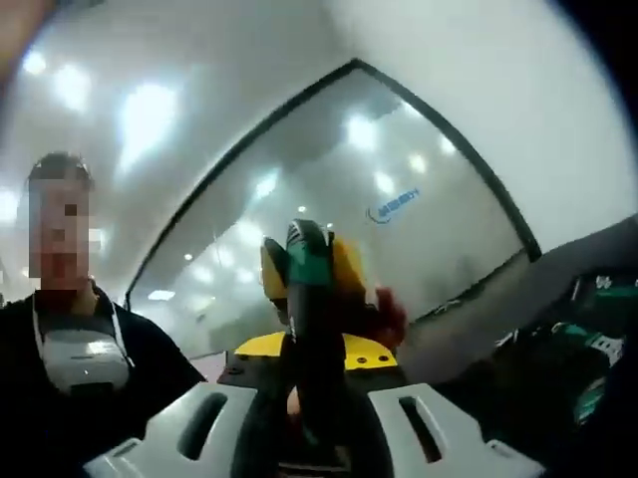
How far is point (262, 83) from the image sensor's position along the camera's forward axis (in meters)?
1.077

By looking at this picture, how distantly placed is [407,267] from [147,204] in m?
2.033

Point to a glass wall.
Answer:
(399,209)

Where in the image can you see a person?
(70, 368)

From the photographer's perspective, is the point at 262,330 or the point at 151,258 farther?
the point at 151,258

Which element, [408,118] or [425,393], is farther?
[408,118]

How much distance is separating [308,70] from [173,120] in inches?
38.19

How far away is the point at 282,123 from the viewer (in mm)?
1256

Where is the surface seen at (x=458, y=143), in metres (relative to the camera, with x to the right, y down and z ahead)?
(0.638, -0.429, 0.725)

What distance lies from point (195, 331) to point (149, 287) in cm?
124.6

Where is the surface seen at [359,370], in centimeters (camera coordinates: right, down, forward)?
(1.7, 5.2, 7.0)

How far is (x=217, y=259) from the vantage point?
1.305 metres

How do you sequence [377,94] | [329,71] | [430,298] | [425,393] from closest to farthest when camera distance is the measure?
1. [425,393]
2. [430,298]
3. [377,94]
4. [329,71]

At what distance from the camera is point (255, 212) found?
47.57 inches

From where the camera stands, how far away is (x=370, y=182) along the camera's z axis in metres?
0.914

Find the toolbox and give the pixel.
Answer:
(588, 383)

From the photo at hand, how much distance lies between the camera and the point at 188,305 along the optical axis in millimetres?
1413

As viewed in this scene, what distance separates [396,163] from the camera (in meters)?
0.870

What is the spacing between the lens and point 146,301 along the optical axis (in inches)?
77.01

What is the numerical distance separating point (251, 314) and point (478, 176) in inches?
52.75
